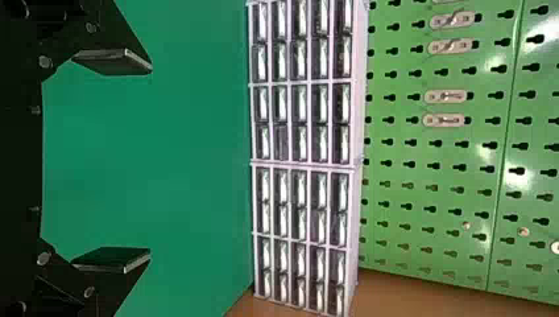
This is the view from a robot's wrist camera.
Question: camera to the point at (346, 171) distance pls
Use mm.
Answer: about 545mm

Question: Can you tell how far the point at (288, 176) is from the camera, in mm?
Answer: about 593mm

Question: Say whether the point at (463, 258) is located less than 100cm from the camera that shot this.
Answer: yes

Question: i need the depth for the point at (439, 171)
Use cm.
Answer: about 62.4cm

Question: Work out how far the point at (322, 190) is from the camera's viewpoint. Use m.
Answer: about 0.570m

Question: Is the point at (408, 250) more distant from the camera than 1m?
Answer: no

